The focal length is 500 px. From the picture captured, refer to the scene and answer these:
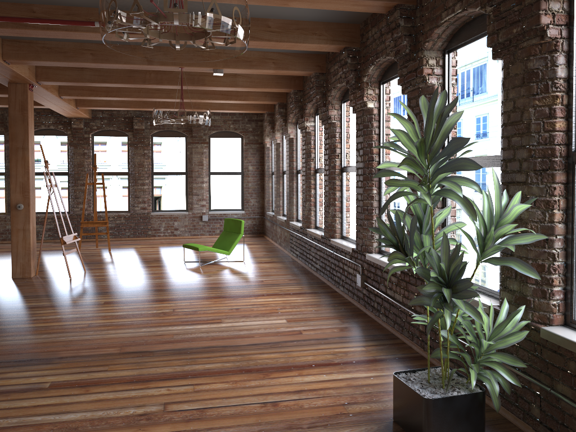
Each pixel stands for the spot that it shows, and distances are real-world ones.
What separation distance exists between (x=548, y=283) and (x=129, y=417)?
2.80 m

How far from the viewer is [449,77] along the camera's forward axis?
433 cm

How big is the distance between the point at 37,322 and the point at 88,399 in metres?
2.32

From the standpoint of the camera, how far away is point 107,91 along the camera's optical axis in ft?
31.1

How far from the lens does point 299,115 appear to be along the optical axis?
29.0 ft

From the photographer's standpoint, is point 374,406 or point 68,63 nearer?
point 374,406

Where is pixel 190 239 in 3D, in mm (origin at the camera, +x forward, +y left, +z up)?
(12888, 2524, -1199)

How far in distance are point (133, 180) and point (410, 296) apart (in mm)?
9757

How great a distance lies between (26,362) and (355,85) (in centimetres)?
442

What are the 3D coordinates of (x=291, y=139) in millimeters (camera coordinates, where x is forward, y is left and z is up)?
(10184, -63, 1087)

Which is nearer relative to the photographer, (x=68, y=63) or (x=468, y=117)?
(x=468, y=117)

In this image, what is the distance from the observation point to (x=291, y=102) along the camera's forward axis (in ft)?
29.1

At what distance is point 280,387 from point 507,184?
7.21ft

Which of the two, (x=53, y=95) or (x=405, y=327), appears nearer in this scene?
(x=405, y=327)

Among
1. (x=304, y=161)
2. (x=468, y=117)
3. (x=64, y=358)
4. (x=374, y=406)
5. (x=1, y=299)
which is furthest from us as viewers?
(x=304, y=161)

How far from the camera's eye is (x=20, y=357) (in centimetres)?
442

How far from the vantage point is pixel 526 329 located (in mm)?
3102

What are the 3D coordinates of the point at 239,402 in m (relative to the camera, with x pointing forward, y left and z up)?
(3.52, 0.34, -1.48)

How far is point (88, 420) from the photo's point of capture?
3.26 m

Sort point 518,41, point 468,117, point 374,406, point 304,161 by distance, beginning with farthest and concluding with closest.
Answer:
point 304,161
point 468,117
point 374,406
point 518,41

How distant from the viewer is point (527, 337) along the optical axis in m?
3.11

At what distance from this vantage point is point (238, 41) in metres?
2.99

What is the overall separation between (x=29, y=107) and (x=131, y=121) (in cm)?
486
